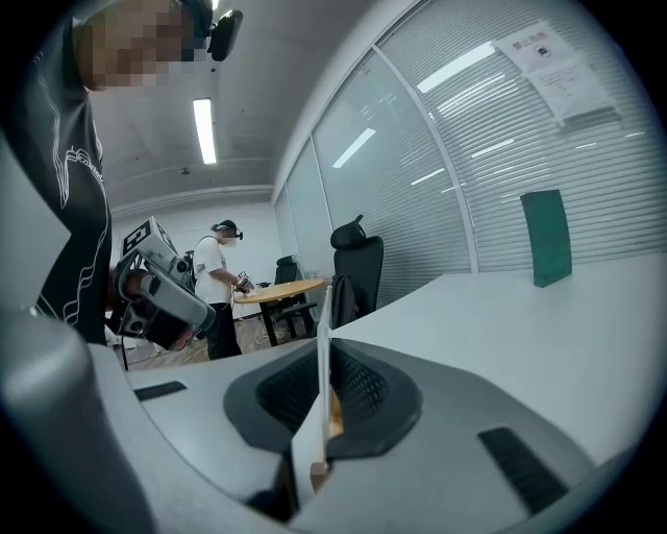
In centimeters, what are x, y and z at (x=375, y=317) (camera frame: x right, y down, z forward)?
(12.5, 15.6, 43.5)

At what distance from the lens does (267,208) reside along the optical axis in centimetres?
339.7

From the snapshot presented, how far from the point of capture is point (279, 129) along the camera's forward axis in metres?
2.24

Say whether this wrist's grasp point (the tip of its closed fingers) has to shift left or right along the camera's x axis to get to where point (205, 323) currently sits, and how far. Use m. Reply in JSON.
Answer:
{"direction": "left", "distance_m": 0.132}

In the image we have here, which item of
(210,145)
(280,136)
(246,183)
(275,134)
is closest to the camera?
(210,145)

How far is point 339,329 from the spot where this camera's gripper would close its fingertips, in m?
0.33

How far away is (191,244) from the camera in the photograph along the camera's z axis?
2.75 metres

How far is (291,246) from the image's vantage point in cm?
277.2

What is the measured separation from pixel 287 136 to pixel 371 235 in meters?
2.23

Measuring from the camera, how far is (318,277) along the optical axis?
2.03 meters

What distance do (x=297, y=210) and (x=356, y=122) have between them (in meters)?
1.47

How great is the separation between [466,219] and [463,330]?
55.0 centimetres

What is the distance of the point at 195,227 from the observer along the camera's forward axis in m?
2.79

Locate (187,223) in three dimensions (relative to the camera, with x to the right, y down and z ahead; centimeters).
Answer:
(-322.6, -88.7, 270.8)

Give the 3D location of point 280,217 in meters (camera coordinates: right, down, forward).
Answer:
(-1.042, -0.935, 3.035)

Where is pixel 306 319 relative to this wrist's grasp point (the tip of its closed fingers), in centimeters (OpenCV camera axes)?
(-19.2, 38.4, 107.4)

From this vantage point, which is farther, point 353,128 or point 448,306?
point 353,128

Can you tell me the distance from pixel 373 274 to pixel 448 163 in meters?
0.65

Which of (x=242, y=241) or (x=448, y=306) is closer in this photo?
(x=448, y=306)

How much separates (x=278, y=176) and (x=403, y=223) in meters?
2.65

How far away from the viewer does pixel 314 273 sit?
2119 mm

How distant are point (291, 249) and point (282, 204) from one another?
87.1 centimetres

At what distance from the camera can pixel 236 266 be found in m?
3.13

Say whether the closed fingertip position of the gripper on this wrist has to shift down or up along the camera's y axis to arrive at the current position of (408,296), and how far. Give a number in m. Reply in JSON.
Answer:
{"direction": "down", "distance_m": 0.068}

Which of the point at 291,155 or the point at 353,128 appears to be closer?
the point at 353,128

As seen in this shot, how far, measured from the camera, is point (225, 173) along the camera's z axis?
2.88m

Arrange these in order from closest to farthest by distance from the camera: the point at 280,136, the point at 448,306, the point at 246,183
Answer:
the point at 448,306
the point at 280,136
the point at 246,183
